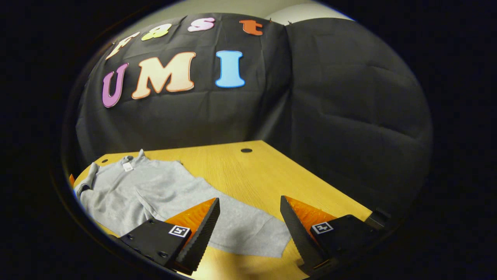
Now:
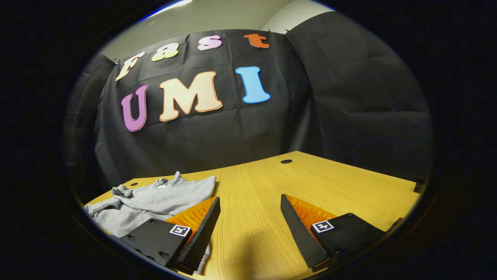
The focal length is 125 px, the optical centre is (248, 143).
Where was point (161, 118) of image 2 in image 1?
[133, 95]
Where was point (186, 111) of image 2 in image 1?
[157, 90]
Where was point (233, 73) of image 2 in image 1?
[213, 56]
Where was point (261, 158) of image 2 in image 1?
[222, 143]
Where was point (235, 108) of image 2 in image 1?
[205, 90]
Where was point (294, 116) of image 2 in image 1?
[265, 106]
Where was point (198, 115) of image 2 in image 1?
[168, 94]
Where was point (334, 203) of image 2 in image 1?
[269, 206]
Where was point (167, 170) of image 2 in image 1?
[133, 146]
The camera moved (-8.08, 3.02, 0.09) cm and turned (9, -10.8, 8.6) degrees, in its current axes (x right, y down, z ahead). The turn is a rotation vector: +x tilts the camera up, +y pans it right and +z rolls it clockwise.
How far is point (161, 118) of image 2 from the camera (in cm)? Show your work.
Match in image 1: (133, 95)
Lens distortion: too large to triangulate
Depth ≈ 58.2 cm
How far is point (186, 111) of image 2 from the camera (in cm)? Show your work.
Match in image 1: (157, 90)
Lens distortion: too large to triangulate
Depth ≈ 62.0 cm
